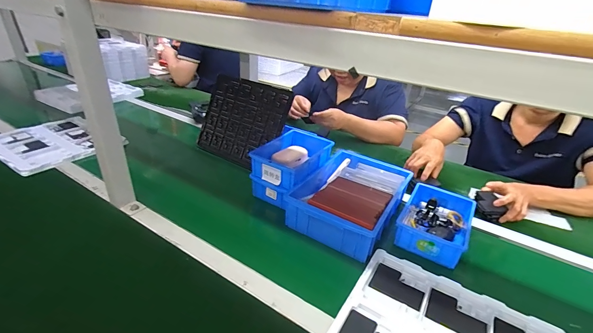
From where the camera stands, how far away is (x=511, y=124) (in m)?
0.986

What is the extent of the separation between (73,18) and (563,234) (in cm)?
113.9

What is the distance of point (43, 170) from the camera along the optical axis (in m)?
0.815

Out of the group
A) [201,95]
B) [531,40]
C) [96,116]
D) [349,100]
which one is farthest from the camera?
[201,95]

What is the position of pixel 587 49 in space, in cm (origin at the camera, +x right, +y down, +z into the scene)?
(20.9, -8.4, 21.6)

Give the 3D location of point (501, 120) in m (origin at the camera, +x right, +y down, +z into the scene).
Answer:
(0.680, -0.152, 0.995)

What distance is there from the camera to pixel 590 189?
767mm

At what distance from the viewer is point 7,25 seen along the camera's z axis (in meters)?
1.903

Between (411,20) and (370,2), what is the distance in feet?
0.370

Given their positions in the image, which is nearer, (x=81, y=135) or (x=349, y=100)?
(x=81, y=135)

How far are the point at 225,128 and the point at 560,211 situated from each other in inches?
37.29

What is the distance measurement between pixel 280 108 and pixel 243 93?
0.150m

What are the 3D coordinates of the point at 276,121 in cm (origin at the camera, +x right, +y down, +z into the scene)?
(-5.6, -13.0, 85.4)

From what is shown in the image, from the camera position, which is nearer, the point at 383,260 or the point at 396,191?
the point at 383,260

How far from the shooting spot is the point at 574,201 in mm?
750

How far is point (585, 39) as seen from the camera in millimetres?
213

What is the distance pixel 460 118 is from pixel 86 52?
1.077 m

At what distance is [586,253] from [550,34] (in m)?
0.732

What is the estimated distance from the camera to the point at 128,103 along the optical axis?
1.580 m

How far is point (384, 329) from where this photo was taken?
0.463 m

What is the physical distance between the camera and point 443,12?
0.285 metres

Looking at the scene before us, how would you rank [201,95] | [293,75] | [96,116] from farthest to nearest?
1. [293,75]
2. [201,95]
3. [96,116]

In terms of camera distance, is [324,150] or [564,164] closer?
[324,150]
